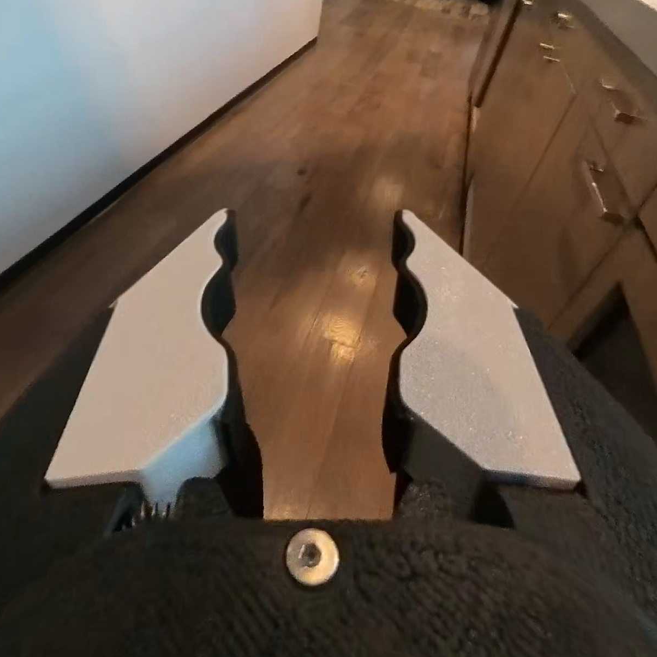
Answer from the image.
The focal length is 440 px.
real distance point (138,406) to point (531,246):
101.4 cm
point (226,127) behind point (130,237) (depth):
68.3 cm
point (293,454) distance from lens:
125.0 cm
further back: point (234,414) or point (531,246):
Point (531,246)
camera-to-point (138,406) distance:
7.5 cm
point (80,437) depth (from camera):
7.0 cm
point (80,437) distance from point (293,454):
121.9 cm
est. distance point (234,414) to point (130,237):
179.1 cm
